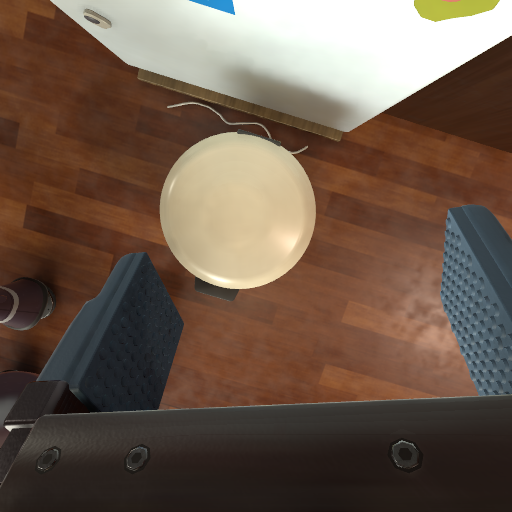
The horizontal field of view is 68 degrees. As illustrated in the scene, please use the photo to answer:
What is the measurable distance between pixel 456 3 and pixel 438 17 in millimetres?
23

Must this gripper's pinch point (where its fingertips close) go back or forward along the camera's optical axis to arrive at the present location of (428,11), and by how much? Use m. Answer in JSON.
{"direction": "forward", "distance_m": 0.136}

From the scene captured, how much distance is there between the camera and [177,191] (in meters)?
0.583

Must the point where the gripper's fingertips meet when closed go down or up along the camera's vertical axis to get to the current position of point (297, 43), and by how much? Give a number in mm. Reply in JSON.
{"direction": "up", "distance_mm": 241}

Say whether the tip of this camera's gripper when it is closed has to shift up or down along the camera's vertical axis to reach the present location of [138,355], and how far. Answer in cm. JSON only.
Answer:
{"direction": "down", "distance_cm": 2.4}

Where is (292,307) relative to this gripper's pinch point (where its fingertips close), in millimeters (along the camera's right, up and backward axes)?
(84, -130, -877)

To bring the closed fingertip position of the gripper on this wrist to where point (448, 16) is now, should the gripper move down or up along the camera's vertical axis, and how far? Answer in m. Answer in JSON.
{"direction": "up", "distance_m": 0.174}

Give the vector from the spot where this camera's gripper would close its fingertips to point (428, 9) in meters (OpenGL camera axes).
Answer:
(0.107, 0.178, -0.133)

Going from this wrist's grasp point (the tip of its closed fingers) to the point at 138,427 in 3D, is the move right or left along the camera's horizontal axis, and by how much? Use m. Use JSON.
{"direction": "left", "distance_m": 0.035}

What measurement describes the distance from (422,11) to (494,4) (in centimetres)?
4.7

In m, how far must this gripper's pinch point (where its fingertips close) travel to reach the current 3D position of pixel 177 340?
0.051

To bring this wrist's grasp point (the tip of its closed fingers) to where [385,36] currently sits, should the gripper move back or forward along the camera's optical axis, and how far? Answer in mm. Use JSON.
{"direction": "forward", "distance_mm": 209}

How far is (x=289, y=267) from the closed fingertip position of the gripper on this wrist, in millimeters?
488

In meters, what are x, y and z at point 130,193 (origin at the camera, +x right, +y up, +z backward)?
(-0.318, 0.158, -0.961)

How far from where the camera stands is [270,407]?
6.6 centimetres

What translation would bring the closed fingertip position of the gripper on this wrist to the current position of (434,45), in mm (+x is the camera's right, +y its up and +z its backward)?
(141, 189, -198)

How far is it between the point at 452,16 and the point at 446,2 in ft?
0.058

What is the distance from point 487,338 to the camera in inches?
3.57

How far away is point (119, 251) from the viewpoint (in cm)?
99.1

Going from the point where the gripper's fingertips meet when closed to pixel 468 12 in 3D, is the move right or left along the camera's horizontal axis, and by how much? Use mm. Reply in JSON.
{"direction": "right", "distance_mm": 129}
